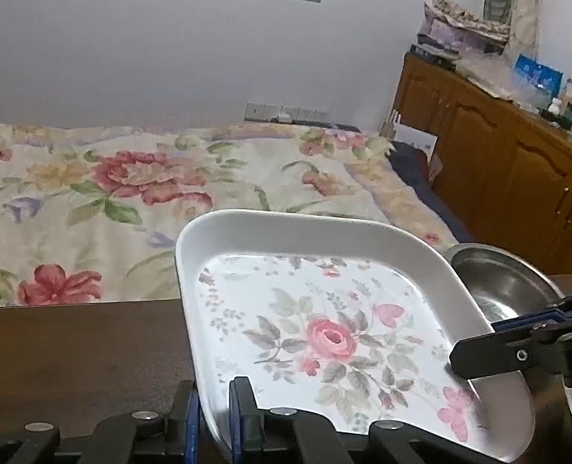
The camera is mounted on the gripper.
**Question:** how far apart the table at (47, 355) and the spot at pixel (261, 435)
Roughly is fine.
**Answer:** Approx. 0.2 metres.

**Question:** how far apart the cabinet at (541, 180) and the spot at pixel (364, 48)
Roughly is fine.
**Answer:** Approx. 1.1 metres.

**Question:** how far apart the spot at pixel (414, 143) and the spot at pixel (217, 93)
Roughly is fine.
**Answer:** Approx. 0.9 metres.

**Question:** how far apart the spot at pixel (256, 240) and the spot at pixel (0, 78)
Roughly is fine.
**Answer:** Approx. 2.0 metres.

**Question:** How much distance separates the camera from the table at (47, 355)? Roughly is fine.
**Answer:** Approx. 0.3 metres.

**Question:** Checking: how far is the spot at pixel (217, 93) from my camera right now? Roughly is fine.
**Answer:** Approx. 2.1 metres.

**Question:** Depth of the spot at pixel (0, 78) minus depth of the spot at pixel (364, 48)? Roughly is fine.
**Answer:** Approx. -0.5 metres.

